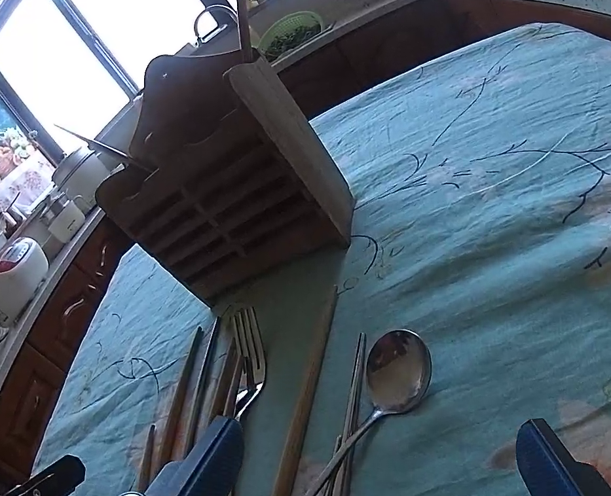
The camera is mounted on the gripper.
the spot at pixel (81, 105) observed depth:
2.021 m
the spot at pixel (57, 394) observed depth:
0.991 m
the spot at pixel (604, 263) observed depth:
0.138 m
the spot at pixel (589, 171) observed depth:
0.182 m
